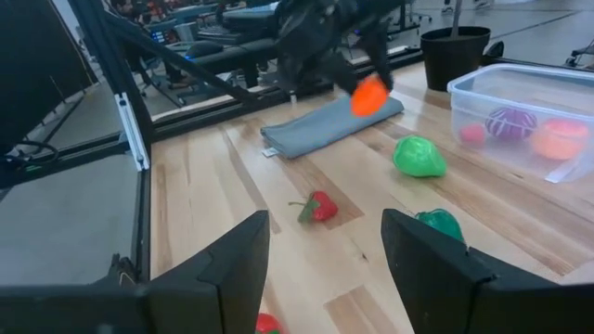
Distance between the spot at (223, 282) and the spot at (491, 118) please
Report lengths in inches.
Just about 15.2 in.

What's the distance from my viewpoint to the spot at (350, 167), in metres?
I'd estimate 0.419 m.

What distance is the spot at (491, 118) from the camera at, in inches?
The camera is 13.8 in from the spot at (491, 118).

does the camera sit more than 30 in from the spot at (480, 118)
No.

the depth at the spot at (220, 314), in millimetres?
It's about 61 mm away.

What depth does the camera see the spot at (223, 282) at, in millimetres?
Looks like 61 mm.

